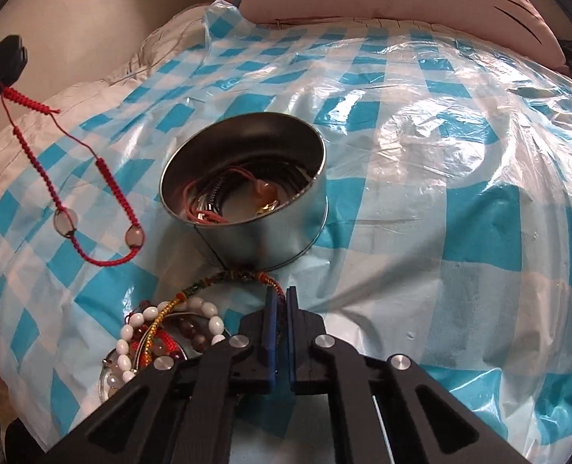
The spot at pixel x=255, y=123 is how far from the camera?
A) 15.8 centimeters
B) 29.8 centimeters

A) 15.8 centimeters

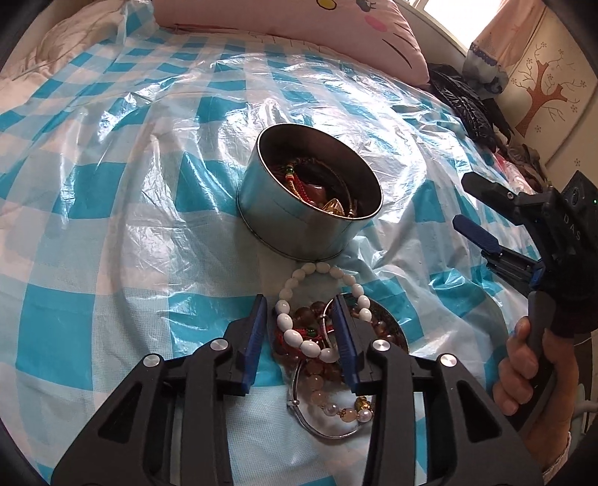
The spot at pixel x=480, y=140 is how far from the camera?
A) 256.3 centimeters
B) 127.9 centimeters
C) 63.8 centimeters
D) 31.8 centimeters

C) 63.8 centimeters

